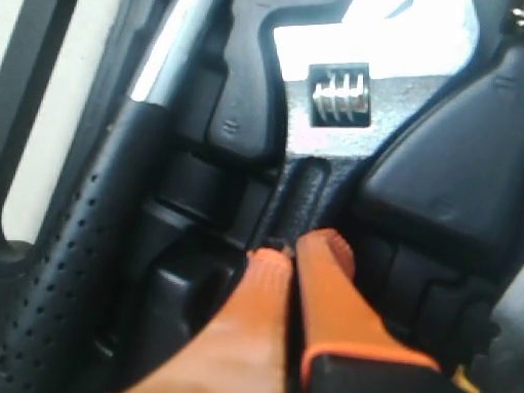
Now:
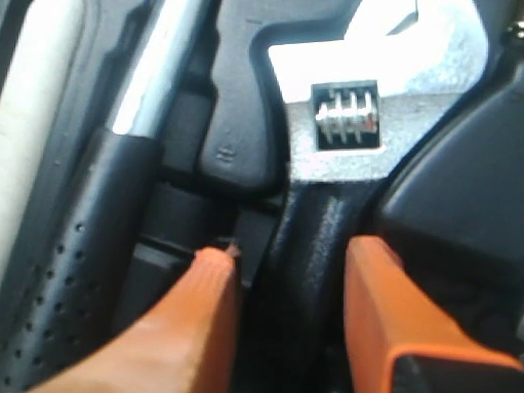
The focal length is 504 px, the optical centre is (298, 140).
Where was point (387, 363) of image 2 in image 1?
on the gripper
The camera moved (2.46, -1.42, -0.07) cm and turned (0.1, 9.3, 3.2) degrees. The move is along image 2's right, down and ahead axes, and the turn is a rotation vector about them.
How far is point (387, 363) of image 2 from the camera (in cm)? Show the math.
Match in image 1: it moves with the camera, so can't triangulate
Depth ≈ 7.8 cm
